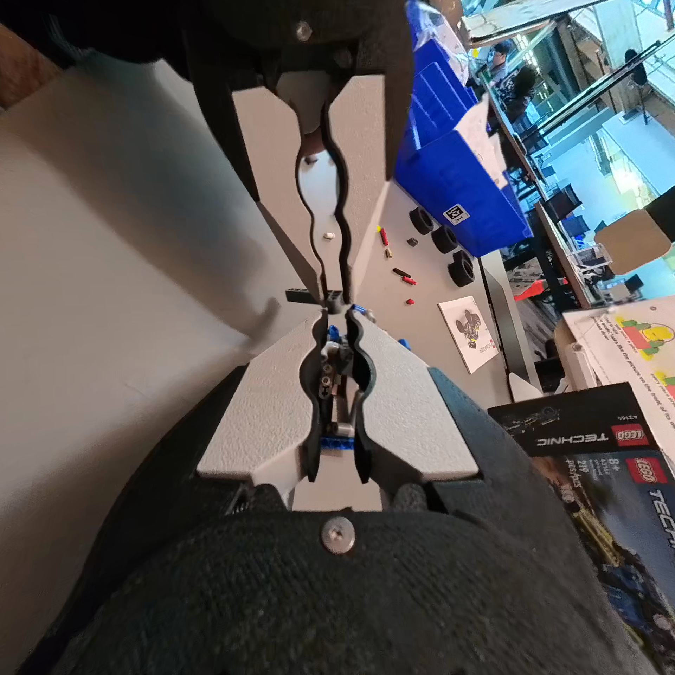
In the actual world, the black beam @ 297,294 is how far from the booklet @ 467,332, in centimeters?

approximately 32.4 centimeters

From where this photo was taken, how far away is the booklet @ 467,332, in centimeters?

approximately 42.2 centimeters

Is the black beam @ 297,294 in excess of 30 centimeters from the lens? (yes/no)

no

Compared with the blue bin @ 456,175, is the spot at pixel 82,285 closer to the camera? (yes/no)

yes

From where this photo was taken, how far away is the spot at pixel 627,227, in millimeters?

approximately 1572 millimeters

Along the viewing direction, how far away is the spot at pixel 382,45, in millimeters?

approximately 117 millimeters

